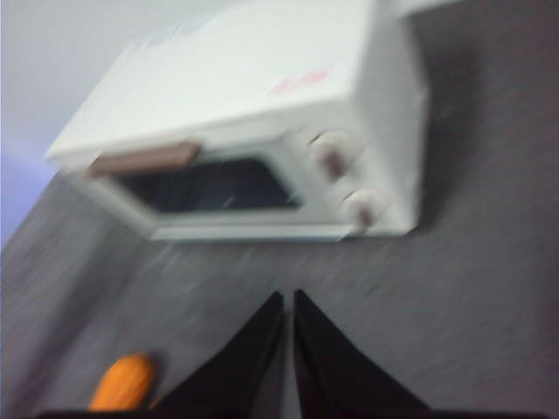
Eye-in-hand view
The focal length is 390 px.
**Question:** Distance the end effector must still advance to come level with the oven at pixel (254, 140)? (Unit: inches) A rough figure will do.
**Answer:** 8 in

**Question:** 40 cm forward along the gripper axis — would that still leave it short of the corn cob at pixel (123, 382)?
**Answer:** no

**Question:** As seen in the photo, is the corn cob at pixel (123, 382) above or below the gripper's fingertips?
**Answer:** below

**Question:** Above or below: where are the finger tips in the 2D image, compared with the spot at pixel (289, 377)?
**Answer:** above

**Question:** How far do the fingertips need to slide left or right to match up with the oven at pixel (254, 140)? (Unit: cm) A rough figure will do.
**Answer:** 3 cm to the left

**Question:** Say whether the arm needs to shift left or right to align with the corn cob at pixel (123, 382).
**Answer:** left

